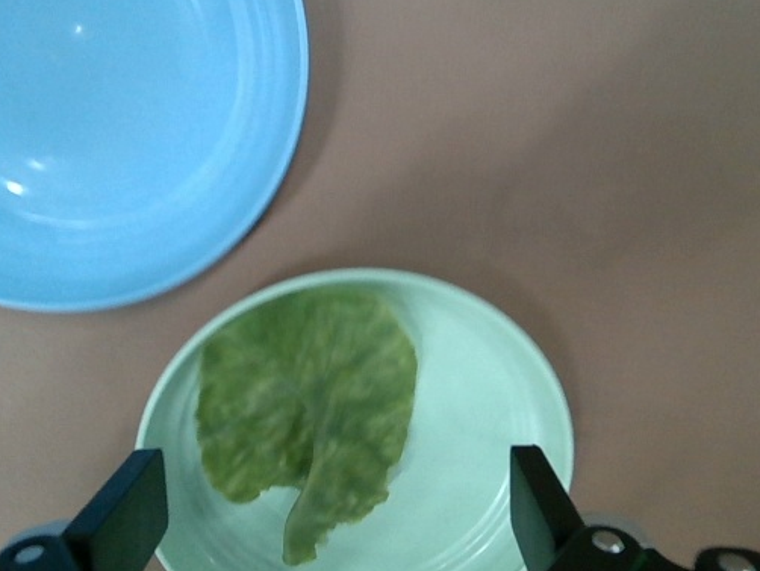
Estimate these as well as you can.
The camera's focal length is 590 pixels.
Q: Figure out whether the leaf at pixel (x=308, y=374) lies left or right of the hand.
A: left
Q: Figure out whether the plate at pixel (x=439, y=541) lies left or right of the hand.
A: right
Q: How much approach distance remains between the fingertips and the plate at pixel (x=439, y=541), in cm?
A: 12.1 cm
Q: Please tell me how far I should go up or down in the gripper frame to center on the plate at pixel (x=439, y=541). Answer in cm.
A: 10.9 cm down
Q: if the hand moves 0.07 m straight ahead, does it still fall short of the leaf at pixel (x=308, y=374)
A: yes
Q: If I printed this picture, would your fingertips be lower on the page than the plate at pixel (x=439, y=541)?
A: no
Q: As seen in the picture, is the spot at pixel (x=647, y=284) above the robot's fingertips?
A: yes
